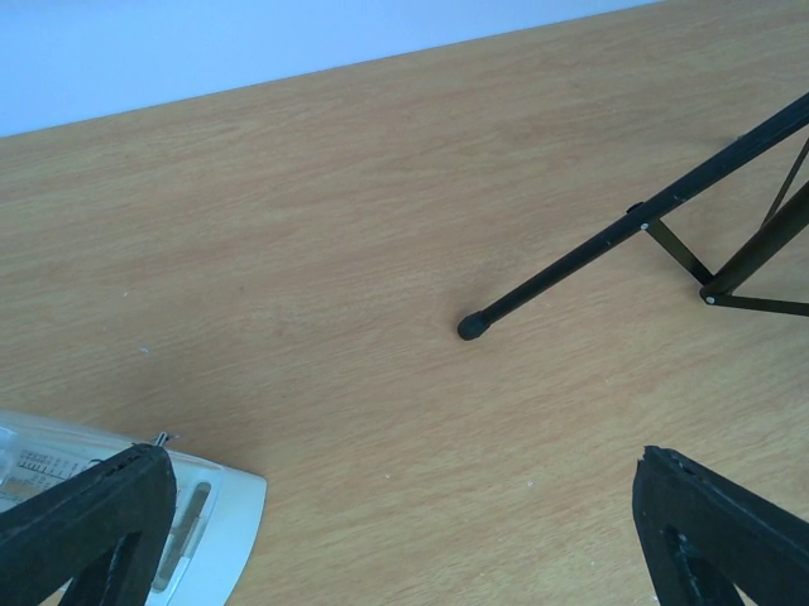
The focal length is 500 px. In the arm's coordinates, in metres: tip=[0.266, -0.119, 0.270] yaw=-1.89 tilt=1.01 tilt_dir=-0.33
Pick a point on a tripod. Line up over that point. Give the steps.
Tripod: pixel (785, 221)
Spot straight below the gripper: (398, 564)
Error right in the picture ~ 0.253 m
Error up in the picture ~ 0.197 m
Picture right, in the arm's axes = (cos(yaw), sin(yaw)) = (cos(-1.89), sin(-1.89)) = (-0.314, -0.949)
Picture up, in the arm's axes = (-sin(yaw), cos(yaw)) = (0.949, -0.314)
Move = error right * picture right + error up * picture up = 0.253 * (-0.314, -0.949) + 0.197 * (0.949, -0.314) = (0.108, -0.302) m
Target = tip + move = (0.266, -0.119) + (0.108, -0.302) = (0.374, -0.421) m
Distance to move = sqrt(0.108**2 + (-0.302)**2) = 0.321 m
Already lined up (within 0.02 m)? 0.321 >= 0.02, so no
